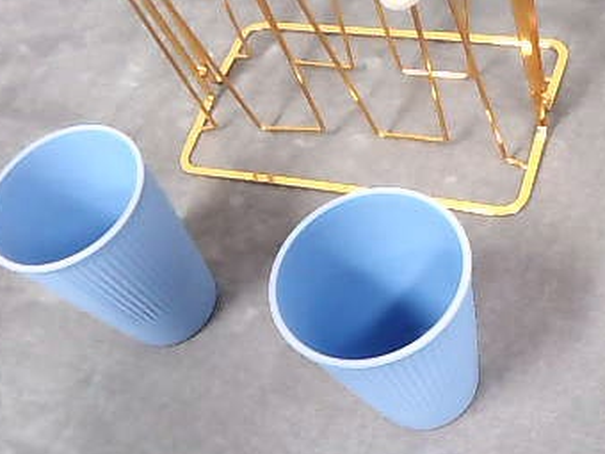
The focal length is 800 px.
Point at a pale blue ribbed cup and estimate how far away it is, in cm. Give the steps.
Location: (77, 218)
Opposite edges: (71, 304), (145, 170)
Span in pixels = sqrt((145 - 71)^2 + (304 - 170)^2) = 153 px
Actual span ≈ 7.4 cm
Distance from the camera = focal length * actual span / span in pixels = 800 * 7.4 / 153 = 38.7 cm
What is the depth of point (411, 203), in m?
0.344
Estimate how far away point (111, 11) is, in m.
0.608
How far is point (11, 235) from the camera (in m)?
0.389
